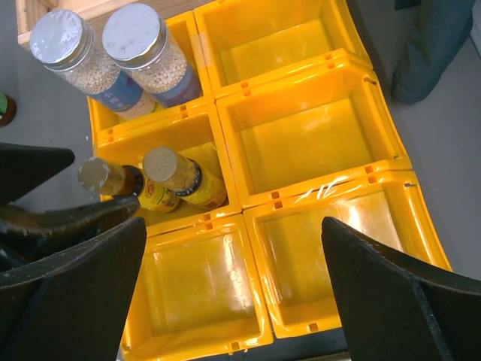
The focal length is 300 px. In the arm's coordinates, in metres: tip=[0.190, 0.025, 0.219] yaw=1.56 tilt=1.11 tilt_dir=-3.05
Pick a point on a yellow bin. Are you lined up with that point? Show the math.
Yellow bin: at (381, 203)
Going straight down, the gripper lands at: (263, 236)
Error right in the picture ≈ 0.127 m
Error up in the picture ≈ 0.039 m
Picture right, in the arm's axes = (cos(yaw), sin(yaw)) = (cos(1.56), sin(1.56)) = (0.011, 1.000)
Picture up, in the arm's axes = (-sin(yaw), cos(yaw)) = (-1.000, 0.011)
Move = error right × picture right + error up × picture up = 0.127 × (0.011, 1.000) + 0.039 × (-1.000, 0.011) = (-0.038, 0.127) m
New position = tip + move = (0.190, 0.025) + (-0.038, 0.127) = (0.152, 0.152) m
Length of the move = √((-0.038)² + 0.127²) = 0.133 m
Lined up (within 0.02 m)? 0.133 ≥ 0.02, so no
